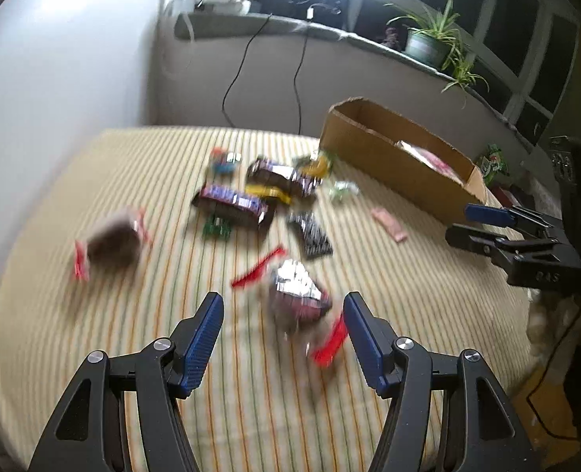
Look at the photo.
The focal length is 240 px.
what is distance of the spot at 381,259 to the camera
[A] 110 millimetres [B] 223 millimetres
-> B
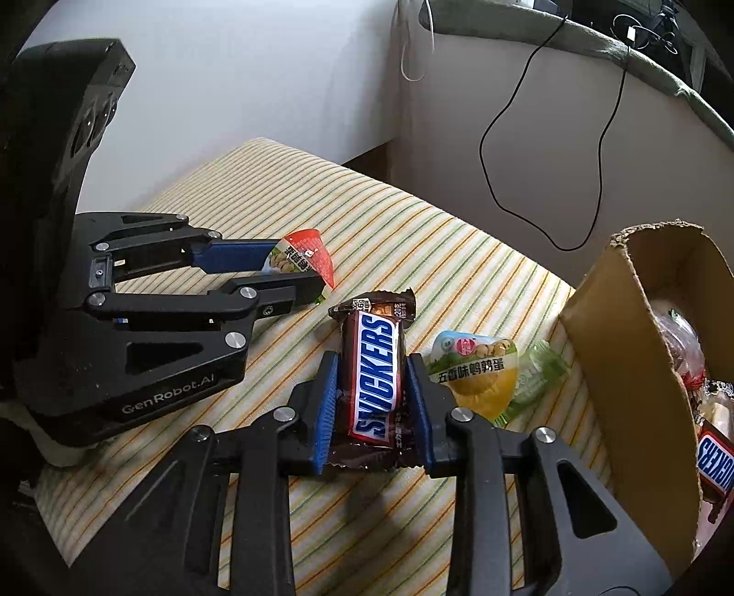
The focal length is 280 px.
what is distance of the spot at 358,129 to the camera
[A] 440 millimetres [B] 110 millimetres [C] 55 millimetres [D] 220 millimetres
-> A
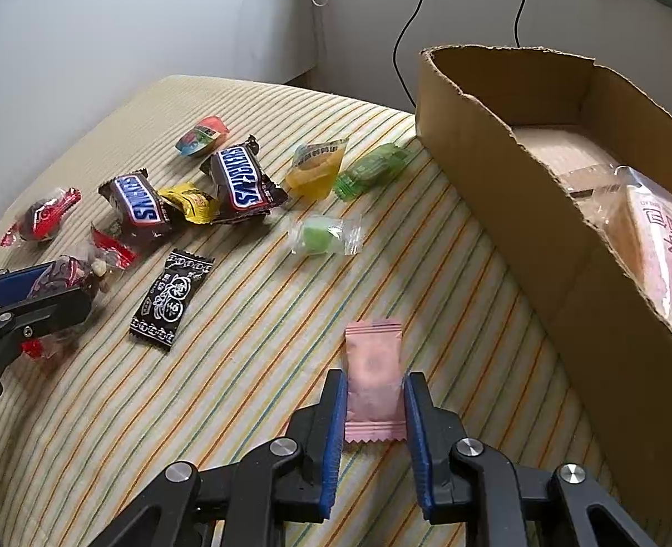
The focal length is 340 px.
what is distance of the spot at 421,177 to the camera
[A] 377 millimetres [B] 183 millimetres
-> B
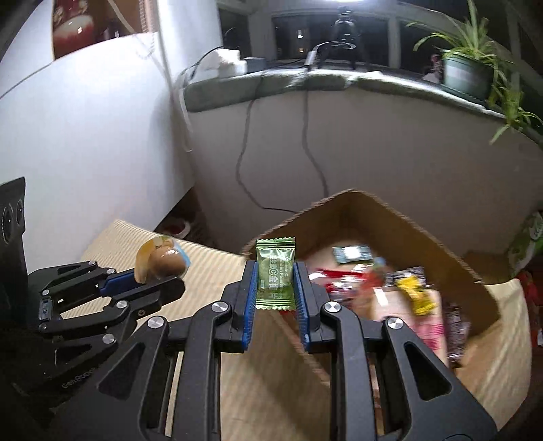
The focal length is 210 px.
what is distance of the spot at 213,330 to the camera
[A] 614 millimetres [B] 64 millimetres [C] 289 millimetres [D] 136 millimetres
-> B
